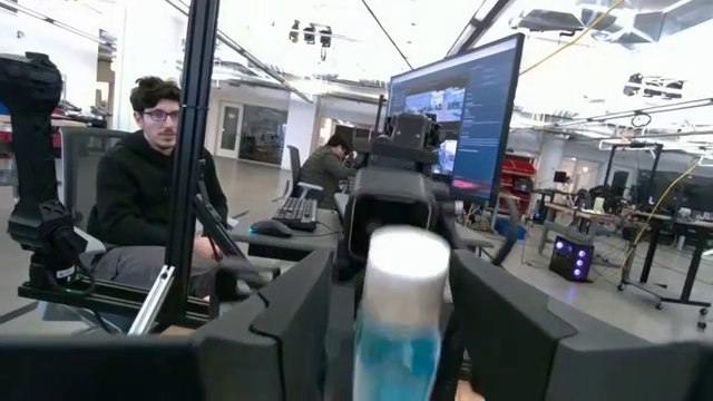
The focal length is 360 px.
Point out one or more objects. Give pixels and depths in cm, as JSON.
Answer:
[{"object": "cap", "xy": [407, 262], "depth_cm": 9.9}]

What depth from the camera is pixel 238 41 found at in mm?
5043

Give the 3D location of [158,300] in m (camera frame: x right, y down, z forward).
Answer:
(-0.323, 0.162, 0.589)

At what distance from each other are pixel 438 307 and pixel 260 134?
5.418 m

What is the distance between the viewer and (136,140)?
1.379m

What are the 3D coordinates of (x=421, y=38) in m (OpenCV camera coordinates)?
(0.837, -2.091, 4.645)

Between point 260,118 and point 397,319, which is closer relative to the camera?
point 397,319

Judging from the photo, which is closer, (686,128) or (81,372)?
(81,372)

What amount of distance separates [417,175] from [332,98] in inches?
205.12

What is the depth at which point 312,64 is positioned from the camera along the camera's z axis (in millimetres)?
5119

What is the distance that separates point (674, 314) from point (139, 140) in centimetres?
477.0

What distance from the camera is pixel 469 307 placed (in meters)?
0.089

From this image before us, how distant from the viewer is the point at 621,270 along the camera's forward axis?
4.595 metres

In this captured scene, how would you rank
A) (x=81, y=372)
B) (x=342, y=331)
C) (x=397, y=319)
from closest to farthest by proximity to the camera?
1. (x=81, y=372)
2. (x=397, y=319)
3. (x=342, y=331)

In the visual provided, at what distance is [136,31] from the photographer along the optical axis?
329.4 centimetres

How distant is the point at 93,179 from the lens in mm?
1457

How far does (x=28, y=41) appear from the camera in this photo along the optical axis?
3.730 m

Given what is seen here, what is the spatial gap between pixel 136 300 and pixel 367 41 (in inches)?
197.98
